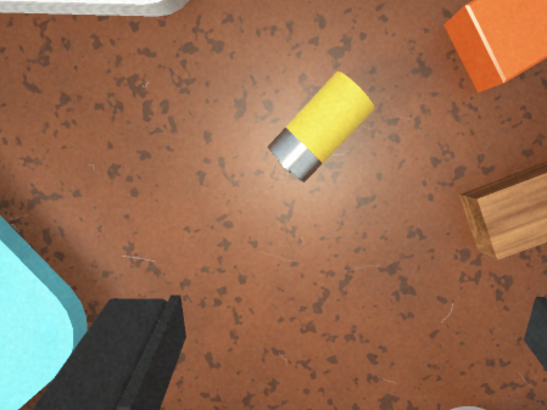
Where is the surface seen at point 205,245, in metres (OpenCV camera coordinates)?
(-0.038, 0.023, 0.243)

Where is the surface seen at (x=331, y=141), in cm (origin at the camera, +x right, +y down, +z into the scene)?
(2.8, -3.0, 20.9)

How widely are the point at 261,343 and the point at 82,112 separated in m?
0.161

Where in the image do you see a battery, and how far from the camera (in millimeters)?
(322,127), 206 millimeters

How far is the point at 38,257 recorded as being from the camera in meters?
0.248

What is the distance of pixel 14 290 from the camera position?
250 mm

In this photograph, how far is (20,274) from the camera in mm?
235

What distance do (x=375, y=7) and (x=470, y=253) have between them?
0.138 m

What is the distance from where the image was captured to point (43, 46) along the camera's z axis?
0.236 meters

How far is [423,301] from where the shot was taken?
0.238 metres

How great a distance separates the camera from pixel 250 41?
22.9 centimetres

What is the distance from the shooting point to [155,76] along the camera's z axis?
23.4cm

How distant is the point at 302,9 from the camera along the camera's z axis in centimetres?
22.6
